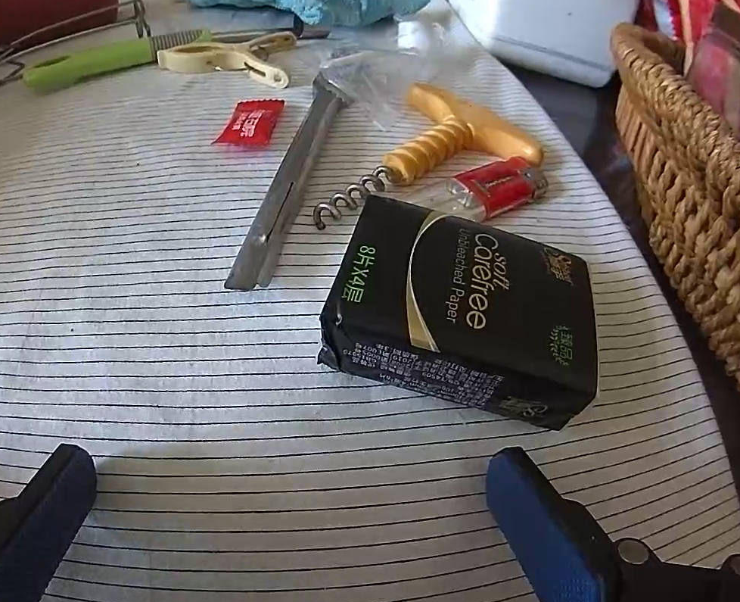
Looking at this photo, what's the depth of the surface at 489,153? roughly 21.0 centimeters
closest to cam between the surface at 192,27 and the surface at 331,566? the surface at 331,566
How far is the surface at 192,27 from the surface at 664,505? roughly 38.5 centimeters
In terms of distance to the camera, which is greater: the surface at 664,505 or the surface at 355,35? the surface at 355,35
Looking at this photo, is the surface at 374,447 or the surface at 14,26 farther from where the picture was taken? the surface at 14,26
Please give distance of the surface at 14,26 from the surface at 331,566. roughly 41.3 centimeters
